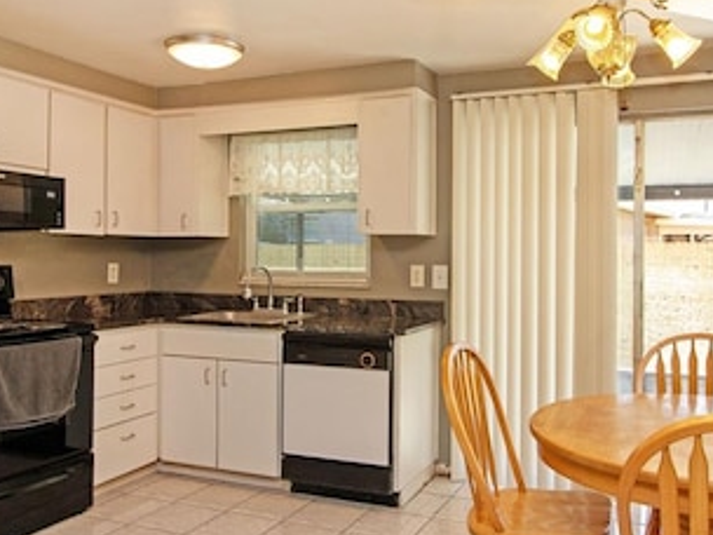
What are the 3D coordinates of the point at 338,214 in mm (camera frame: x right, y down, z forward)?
(-93, -319, 4193)

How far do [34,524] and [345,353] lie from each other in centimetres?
155

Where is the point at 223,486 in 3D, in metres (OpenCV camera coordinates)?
(-0.69, 1.17, 3.74)

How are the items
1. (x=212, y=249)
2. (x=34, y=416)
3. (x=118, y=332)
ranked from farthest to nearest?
1. (x=212, y=249)
2. (x=118, y=332)
3. (x=34, y=416)

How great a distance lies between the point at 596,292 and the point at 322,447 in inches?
62.2

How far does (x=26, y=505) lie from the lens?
3076mm

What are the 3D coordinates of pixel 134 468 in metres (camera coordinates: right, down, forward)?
(-1.16, 1.06, 3.74)

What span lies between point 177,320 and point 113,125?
3.78ft

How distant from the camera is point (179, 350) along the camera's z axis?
3837 millimetres

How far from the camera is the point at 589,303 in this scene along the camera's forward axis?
3.40 metres

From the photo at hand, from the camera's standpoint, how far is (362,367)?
340 centimetres

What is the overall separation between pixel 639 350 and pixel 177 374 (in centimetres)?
246

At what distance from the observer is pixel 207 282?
450 centimetres

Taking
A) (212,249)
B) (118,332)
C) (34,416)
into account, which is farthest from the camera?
(212,249)

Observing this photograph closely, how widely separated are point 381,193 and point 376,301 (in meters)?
0.66

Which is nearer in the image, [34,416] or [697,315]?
[34,416]

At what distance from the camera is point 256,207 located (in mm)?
4427

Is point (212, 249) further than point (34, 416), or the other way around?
point (212, 249)

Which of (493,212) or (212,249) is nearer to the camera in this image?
(493,212)

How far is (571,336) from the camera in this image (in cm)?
349

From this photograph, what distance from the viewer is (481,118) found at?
12.1 ft

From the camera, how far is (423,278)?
3866 millimetres

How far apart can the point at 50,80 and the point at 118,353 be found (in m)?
1.44
